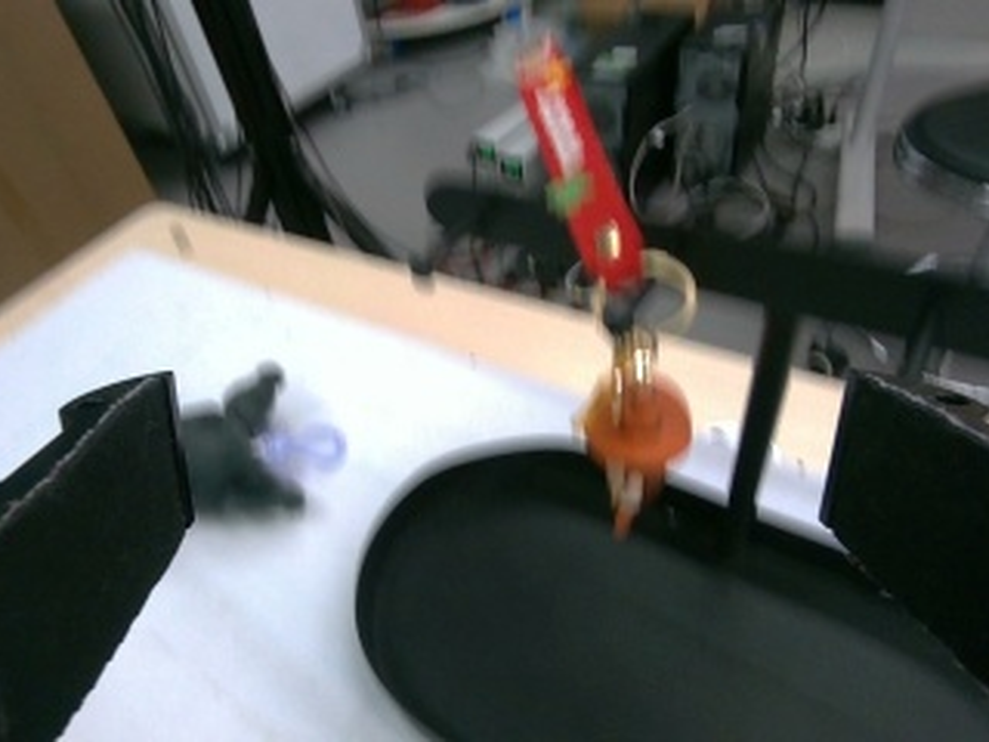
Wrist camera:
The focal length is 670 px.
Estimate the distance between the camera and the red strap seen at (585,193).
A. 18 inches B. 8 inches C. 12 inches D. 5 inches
B

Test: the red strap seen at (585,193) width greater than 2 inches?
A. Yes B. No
B

